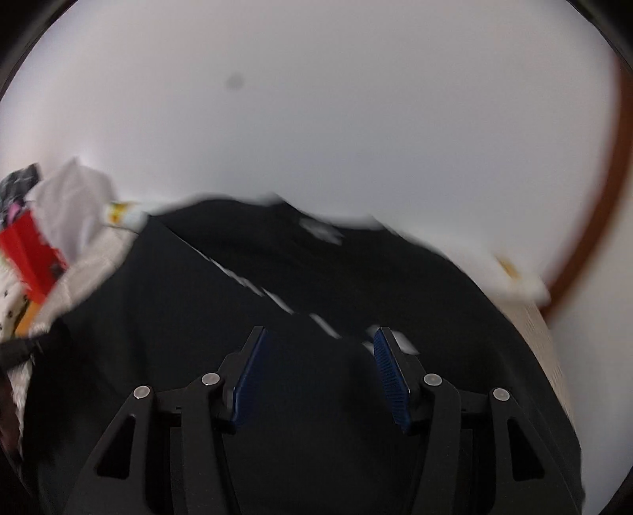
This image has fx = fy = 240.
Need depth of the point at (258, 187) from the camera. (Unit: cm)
38.0 cm
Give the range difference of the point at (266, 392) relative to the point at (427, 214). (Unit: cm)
-16.1 cm
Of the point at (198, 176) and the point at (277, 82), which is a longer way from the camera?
the point at (198, 176)
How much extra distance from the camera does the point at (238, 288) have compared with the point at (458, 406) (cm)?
24.9 cm
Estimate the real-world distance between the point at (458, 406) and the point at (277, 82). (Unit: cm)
38.0 cm
